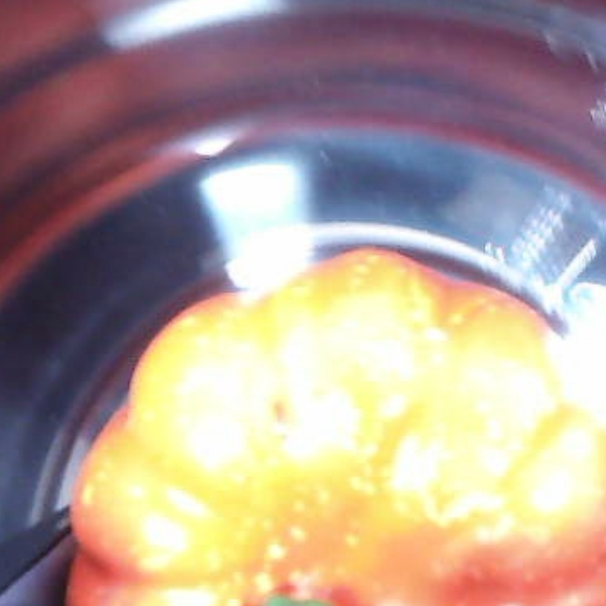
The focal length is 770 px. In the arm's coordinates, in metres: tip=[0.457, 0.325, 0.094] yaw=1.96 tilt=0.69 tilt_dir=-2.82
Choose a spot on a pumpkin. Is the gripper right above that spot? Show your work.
Pumpkin: at (358, 523)
Spot straight below the gripper: (344, 513)
Offset right in the picture ≈ 0.000 m
Offset up in the picture ≈ -0.005 m
Picture right, in the arm's axes = (cos(yaw), sin(yaw)) = (cos(1.96), sin(1.96)) = (-0.379, 0.925)
Picture up, in the arm's axes = (-sin(yaw), cos(yaw)) = (-0.925, -0.379)
Move = offset right · picture right + offset up · picture up = 0.000 · (-0.379, 0.925) + (-0.005) · (-0.925, -0.379) = (0.005, 0.002) m
Target = tip + move = (0.457, 0.325) + (0.005, 0.002) = (0.462, 0.327) m
Distance to move = √(0.005² + 0.002²) = 0.005 m
Lined up (within 0.02 m)? 0.005 < 0.02, so yes
